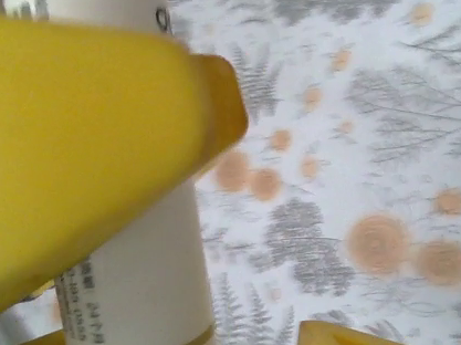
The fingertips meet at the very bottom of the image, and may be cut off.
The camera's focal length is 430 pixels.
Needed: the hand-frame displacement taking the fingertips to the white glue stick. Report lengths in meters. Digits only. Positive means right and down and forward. [-0.010, -0.030, -0.022]
